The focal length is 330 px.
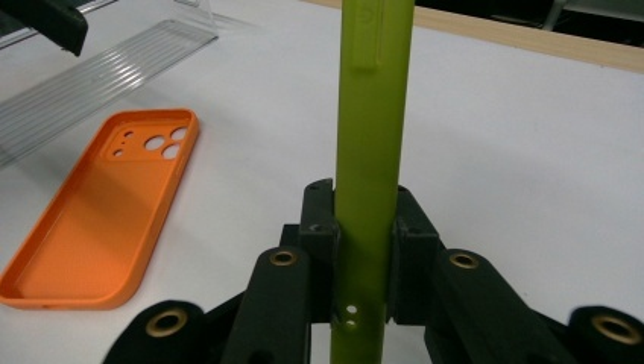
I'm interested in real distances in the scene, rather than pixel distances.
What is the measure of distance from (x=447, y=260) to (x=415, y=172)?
0.507 ft

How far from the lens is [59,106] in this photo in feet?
0.985

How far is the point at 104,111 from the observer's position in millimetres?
291

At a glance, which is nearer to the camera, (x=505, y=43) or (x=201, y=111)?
(x=201, y=111)

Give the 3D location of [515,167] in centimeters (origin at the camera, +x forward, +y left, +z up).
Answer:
(21.3, -12.6, 0.9)

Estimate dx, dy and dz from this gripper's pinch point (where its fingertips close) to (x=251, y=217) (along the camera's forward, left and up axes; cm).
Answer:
(9.2, 5.2, -1.6)

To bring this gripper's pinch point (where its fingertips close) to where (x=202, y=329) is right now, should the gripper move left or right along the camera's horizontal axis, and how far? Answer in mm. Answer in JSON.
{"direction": "left", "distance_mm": 29}

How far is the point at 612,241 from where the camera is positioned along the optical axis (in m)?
0.175

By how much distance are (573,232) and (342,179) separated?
170mm

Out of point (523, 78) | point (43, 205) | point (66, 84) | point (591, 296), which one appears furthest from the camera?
point (66, 84)

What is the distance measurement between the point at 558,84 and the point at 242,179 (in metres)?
0.260

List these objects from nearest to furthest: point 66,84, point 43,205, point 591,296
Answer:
point 591,296 → point 43,205 → point 66,84

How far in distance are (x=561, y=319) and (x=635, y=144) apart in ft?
0.475

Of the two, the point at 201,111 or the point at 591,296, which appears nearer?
the point at 591,296

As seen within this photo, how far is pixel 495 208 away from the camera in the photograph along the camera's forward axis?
19.5 cm

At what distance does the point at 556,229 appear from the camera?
7.19 inches

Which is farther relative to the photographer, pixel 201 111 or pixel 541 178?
pixel 201 111

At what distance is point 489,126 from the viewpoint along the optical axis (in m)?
0.240

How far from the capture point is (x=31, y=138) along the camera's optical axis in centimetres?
27.3

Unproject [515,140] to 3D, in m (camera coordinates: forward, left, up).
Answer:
(0.229, -0.135, 0.029)

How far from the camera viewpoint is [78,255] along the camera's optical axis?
0.633ft

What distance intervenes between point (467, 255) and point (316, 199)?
1.58 inches

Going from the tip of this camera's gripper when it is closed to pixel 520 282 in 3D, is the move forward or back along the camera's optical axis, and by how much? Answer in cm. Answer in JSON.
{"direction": "forward", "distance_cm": 5.3}

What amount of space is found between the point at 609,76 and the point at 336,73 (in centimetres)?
22.2

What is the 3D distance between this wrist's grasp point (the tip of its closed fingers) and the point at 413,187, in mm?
110

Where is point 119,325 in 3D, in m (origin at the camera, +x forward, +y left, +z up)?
(0.168, 0.104, -0.074)

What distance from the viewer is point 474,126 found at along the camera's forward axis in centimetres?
24.0
